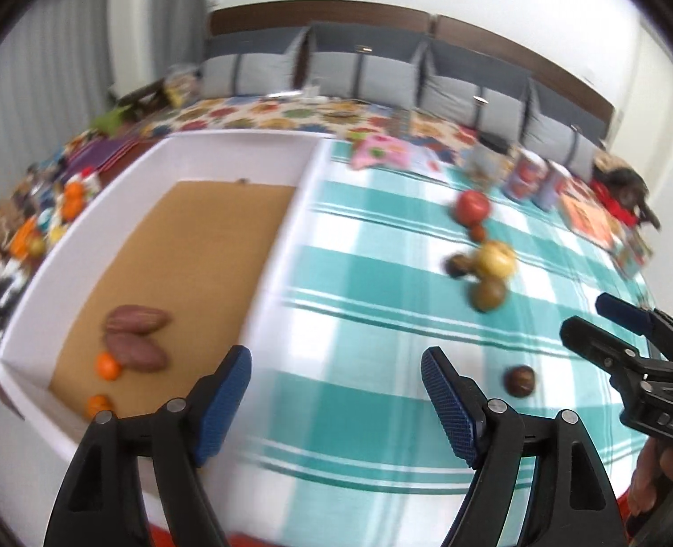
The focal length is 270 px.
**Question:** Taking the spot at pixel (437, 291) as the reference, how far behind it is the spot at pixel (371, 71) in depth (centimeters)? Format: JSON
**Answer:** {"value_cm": 67.4}

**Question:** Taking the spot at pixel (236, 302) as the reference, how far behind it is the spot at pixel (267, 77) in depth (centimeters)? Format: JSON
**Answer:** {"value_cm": 77.4}

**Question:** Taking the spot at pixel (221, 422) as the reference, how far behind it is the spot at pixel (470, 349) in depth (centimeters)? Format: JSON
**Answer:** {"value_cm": 21.2}

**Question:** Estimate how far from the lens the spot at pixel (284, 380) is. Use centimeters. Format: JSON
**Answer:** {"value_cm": 25.0}

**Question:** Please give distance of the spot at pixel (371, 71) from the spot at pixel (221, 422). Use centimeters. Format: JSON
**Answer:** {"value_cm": 136.8}

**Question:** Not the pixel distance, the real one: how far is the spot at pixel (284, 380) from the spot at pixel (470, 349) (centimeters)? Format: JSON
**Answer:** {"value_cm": 21.1}

